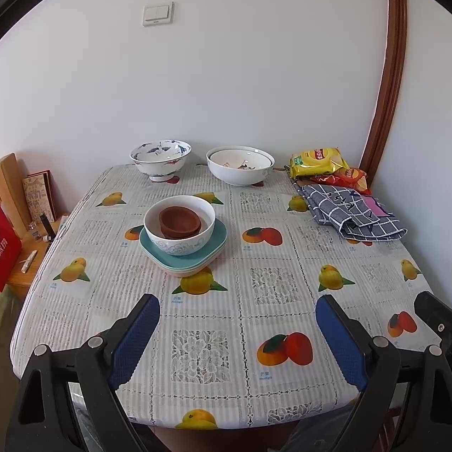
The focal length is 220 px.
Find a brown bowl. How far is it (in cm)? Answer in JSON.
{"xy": [179, 222], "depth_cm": 36.5}
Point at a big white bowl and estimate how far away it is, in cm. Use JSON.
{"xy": [240, 176], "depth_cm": 53.9}
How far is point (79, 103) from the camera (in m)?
0.480
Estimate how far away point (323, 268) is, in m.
0.397
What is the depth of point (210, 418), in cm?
19.4
